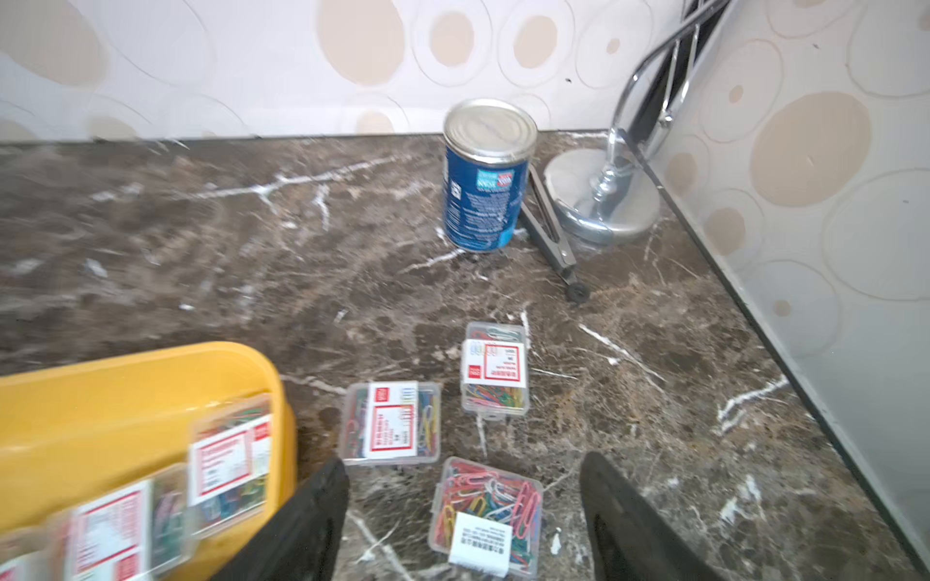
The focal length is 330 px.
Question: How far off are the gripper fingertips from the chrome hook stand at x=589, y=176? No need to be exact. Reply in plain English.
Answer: Close to 39 centimetres.

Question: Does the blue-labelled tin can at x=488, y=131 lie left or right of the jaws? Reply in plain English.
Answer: The blue-labelled tin can? right.

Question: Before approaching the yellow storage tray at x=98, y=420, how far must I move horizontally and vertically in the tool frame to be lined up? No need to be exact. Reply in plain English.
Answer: Go 26 centimetres left and 9 centimetres down.

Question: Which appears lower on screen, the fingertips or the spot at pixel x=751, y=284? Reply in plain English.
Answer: The fingertips are lower in the photo.

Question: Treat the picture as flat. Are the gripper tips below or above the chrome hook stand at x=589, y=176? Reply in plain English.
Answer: In the picture, the gripper tips are below the chrome hook stand at x=589, y=176.

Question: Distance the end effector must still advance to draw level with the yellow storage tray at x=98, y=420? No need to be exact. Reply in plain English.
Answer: About 10 centimetres.

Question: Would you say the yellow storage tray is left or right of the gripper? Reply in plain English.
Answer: It's left for the yellow storage tray.

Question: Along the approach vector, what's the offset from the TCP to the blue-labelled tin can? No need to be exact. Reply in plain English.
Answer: About 25 centimetres along the axis.

